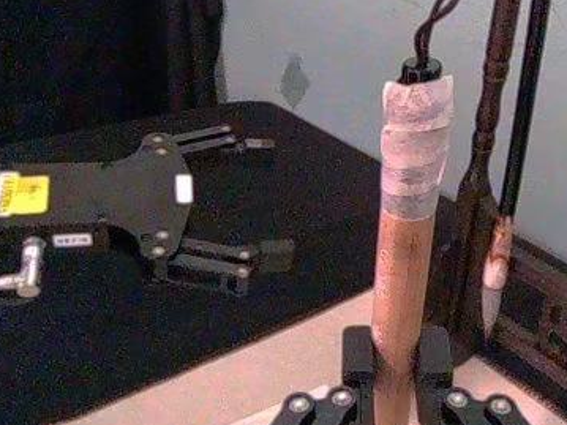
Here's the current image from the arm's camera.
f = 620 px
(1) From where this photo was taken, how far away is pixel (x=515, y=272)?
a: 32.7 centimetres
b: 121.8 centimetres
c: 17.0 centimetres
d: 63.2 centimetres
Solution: a: 32.7 centimetres
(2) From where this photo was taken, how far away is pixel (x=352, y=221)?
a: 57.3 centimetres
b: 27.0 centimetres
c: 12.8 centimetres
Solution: a: 57.3 centimetres
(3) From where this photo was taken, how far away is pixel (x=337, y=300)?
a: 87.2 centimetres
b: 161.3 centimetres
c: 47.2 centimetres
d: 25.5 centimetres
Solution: c: 47.2 centimetres
